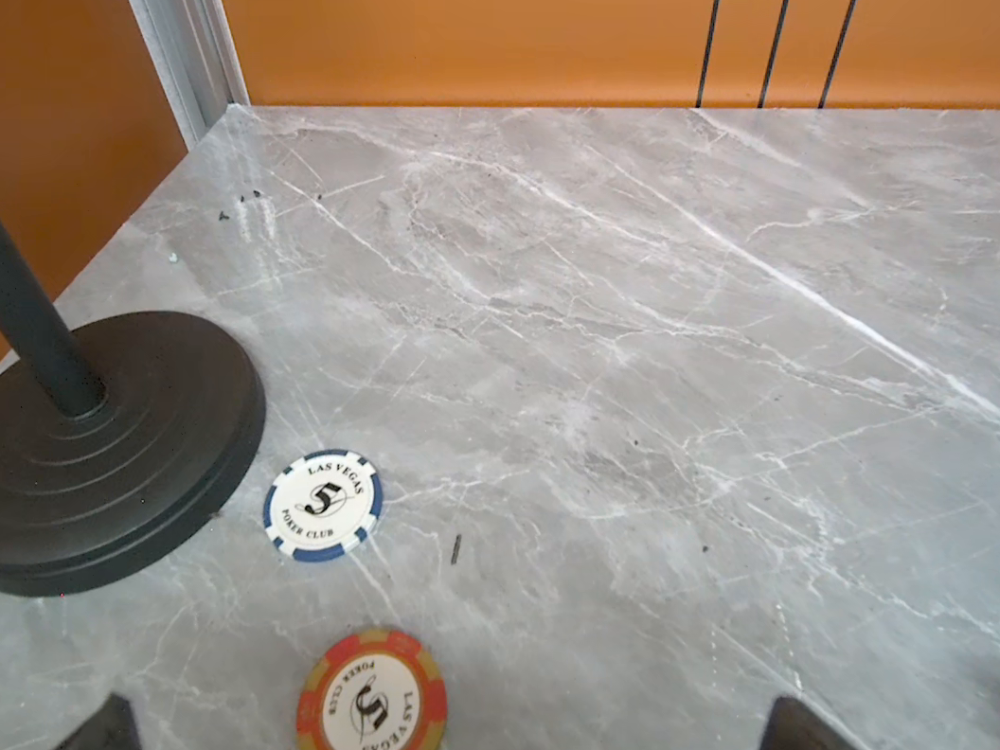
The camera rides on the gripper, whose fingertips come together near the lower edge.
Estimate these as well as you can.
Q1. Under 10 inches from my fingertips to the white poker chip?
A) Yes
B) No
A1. A)

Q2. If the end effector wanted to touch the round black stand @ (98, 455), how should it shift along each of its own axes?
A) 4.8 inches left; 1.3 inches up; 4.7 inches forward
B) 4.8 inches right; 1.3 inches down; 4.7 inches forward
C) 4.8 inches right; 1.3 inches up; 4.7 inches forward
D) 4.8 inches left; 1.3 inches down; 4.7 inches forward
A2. D)

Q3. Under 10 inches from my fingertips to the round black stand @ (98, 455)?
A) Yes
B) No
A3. A)

